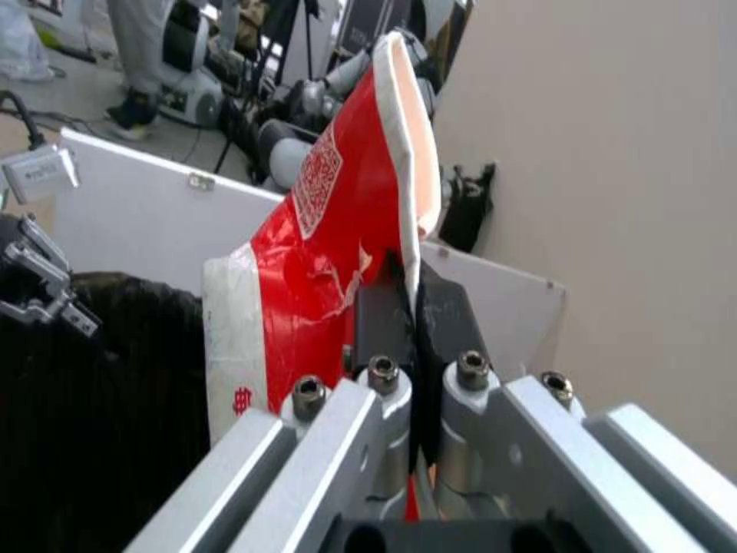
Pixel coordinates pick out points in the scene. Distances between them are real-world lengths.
How far do you reckon the spot at (288, 278) is from the spot at (617, 358)? Tell me briefly.
Answer:
About 1.70 metres apart.
How far off is the spot at (316, 223) from the spot at (169, 55)? Answer in a sentence.
Answer:
It's about 2.54 metres.
Using depth, how far is the spot at (663, 407) from the spot at (572, 352)? Answer in a sentence.
Answer:
They're about 0.35 metres apart.
Could you estimate how far the spot at (663, 407) is from the camera? Answer in a sentence.
Answer:
I'd estimate 1.36 metres.
Tell me the distance from the camera to the spot at (316, 223). Tell me briefly.
Answer:
Maybe 0.15 metres.
Is the spot at (572, 352) further back in the scene than the spot at (288, 278)? (Y/N)
Answer:
Y
